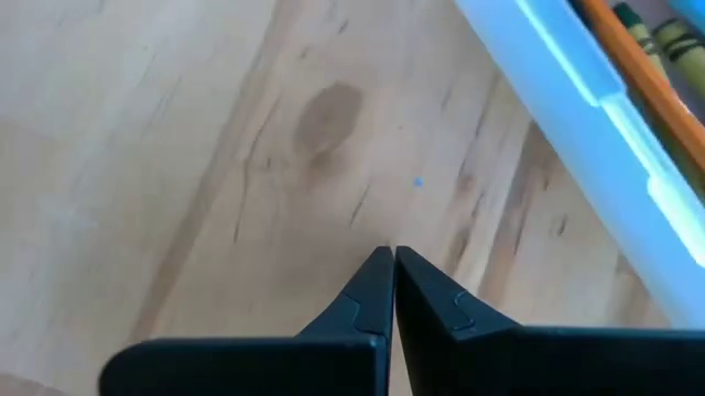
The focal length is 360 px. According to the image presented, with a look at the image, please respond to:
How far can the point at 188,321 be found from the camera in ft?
0.341

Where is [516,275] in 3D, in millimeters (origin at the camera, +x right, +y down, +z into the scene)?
(51, 25, 117)

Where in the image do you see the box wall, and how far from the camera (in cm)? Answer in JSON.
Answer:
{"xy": [573, 76], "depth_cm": 10.7}

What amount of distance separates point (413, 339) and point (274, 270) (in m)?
0.049

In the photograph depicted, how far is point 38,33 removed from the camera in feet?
0.363

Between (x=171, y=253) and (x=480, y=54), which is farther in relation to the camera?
(x=480, y=54)

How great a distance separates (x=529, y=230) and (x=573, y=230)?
0.016 metres

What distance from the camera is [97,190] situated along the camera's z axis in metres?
0.106

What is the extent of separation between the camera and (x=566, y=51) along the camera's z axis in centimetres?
10.8

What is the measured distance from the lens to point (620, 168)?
0.108 meters

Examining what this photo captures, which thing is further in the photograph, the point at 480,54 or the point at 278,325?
the point at 480,54

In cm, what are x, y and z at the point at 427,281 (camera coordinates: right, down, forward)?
(1.5, 1.8, 7.9)

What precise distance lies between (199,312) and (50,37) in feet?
0.322

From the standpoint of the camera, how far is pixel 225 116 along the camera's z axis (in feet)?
0.374

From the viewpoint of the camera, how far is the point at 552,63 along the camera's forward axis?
109mm

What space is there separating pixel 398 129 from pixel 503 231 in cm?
4.9

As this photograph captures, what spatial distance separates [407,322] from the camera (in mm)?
84

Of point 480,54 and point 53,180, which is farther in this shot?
point 480,54
